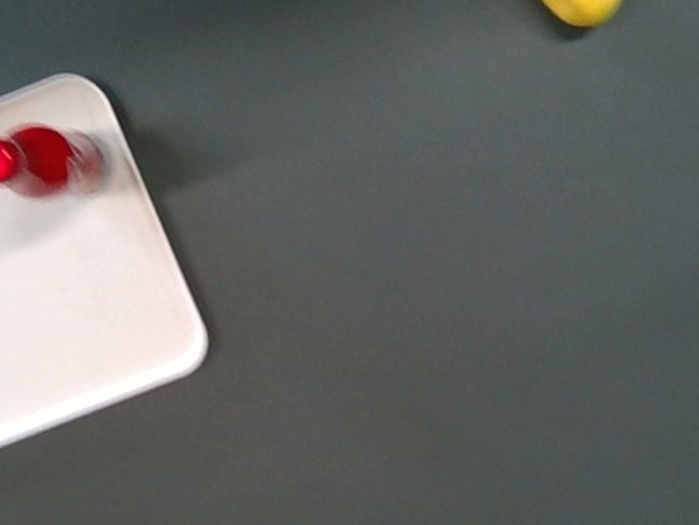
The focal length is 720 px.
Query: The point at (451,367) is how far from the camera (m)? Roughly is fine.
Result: 0.64 meters.
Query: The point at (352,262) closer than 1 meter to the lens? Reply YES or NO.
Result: YES.
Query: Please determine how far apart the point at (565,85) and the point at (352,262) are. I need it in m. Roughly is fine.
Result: 0.23 meters.
